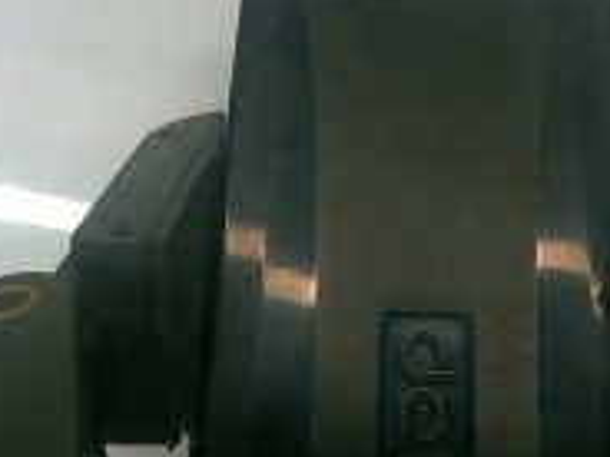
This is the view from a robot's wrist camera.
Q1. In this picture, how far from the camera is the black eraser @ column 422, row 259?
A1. The black eraser @ column 422, row 259 has a depth from the camera of 78 mm.

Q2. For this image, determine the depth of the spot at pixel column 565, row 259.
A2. In this image, the depth of the spot at pixel column 565, row 259 is roughly 78 mm.

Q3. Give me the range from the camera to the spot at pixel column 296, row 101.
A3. The spot at pixel column 296, row 101 lies at roughly 86 mm from the camera.

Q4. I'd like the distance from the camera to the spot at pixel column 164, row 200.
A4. The spot at pixel column 164, row 200 appears at a camera distance of 75 mm.

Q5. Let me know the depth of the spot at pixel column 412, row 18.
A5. The spot at pixel column 412, row 18 has a depth from the camera of 87 mm.

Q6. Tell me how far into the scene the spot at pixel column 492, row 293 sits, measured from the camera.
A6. The distance between the camera and the spot at pixel column 492, row 293 comes out to 77 mm.

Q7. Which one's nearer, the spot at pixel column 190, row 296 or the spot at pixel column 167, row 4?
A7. Of the spot at pixel column 190, row 296 and the spot at pixel column 167, row 4, nearest the camera position is the spot at pixel column 190, row 296.

